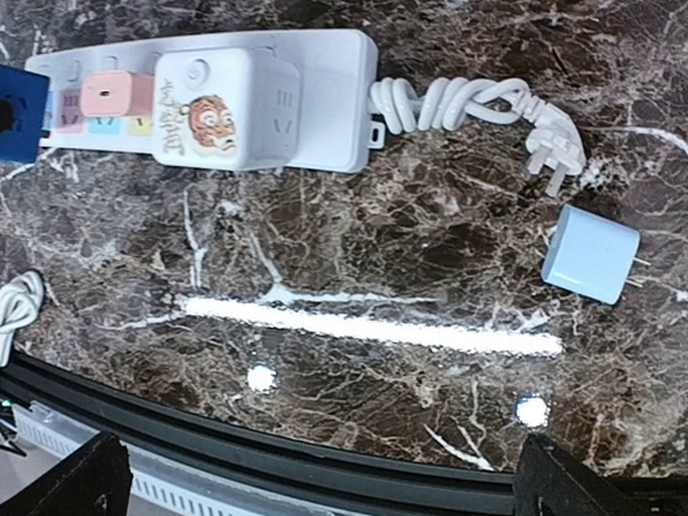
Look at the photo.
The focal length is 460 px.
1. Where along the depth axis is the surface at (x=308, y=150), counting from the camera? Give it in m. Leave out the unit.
0.244
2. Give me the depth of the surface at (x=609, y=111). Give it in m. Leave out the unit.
0.220
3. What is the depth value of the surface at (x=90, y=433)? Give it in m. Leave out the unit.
0.401
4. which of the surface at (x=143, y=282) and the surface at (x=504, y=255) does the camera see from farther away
surface at (x=143, y=282)
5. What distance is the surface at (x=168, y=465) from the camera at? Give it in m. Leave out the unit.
0.371
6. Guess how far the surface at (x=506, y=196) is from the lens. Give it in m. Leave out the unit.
0.247
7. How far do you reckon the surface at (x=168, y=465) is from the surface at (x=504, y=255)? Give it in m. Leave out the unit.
0.335
